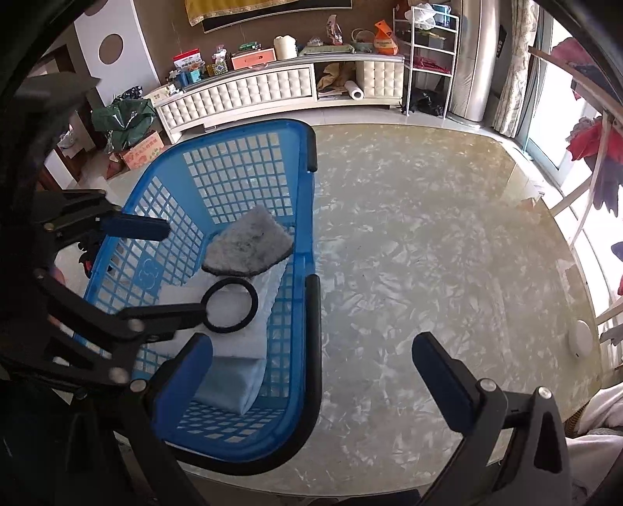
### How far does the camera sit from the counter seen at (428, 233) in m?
around 0.275 meters

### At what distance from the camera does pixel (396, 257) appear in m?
around 0.263 meters

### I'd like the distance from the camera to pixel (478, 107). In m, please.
around 1.092 meters

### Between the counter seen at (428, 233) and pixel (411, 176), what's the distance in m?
around 0.116 meters

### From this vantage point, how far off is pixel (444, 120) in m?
around 1.254 meters

